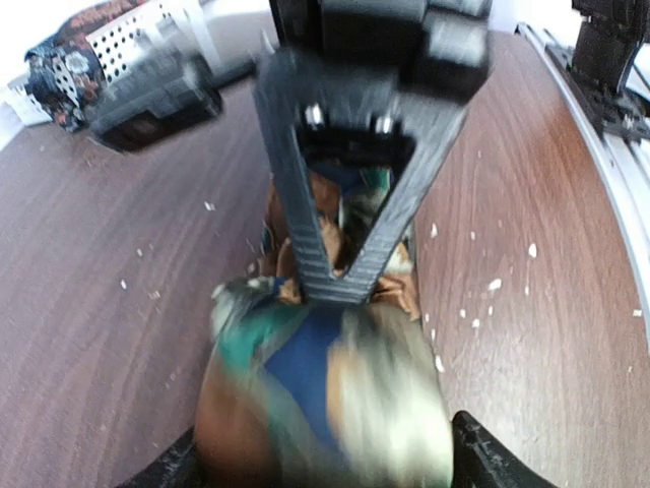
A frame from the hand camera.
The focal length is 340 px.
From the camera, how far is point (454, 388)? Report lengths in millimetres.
about 120 millimetres
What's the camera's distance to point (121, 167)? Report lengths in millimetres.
about 229 millimetres
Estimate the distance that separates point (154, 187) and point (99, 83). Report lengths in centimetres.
about 17.3 centimetres
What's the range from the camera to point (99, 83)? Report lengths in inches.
about 10.0 inches
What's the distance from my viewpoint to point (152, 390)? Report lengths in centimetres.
about 12.7 centimetres
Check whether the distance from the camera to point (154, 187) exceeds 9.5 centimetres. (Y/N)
Y
